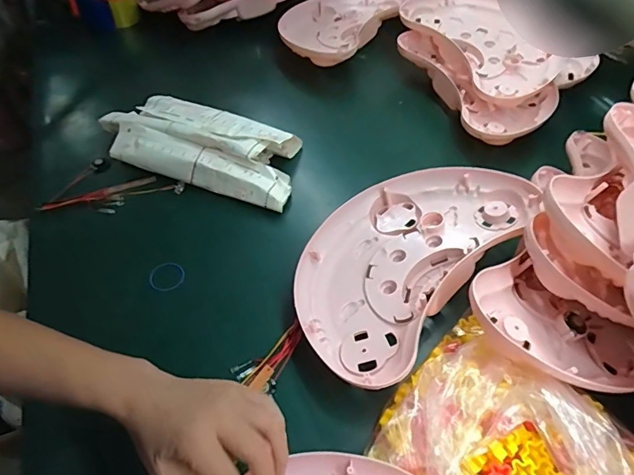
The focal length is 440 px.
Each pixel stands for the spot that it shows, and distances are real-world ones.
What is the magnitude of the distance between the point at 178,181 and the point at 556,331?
558 mm

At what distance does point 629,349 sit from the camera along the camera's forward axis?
50.6 centimetres

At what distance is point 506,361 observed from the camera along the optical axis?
1.487 ft

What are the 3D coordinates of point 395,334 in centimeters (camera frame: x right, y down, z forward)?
(9.0, 11.0, 50.4)

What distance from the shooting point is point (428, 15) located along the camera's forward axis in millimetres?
899

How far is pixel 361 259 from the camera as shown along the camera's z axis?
1.960 ft

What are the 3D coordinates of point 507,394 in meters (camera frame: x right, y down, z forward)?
(0.189, 0.155, 0.438)

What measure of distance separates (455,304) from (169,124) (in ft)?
1.712

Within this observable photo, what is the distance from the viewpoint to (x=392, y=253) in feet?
1.914

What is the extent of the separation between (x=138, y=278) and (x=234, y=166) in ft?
0.718

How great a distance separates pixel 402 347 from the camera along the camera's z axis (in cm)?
48.1

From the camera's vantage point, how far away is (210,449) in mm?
336

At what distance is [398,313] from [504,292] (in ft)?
0.397

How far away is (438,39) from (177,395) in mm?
815

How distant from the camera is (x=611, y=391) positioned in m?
0.435

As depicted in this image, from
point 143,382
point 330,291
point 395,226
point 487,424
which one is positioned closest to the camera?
point 143,382

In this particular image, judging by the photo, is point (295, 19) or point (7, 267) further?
point (295, 19)

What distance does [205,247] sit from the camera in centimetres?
66.2

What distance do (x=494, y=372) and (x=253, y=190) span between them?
40.3 centimetres

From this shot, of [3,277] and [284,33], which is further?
[284,33]

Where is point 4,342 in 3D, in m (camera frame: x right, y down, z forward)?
(-0.261, 0.088, 0.375)

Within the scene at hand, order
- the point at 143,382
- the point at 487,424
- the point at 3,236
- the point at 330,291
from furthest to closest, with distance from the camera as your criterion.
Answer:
the point at 3,236, the point at 330,291, the point at 487,424, the point at 143,382

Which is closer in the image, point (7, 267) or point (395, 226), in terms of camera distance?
point (395, 226)
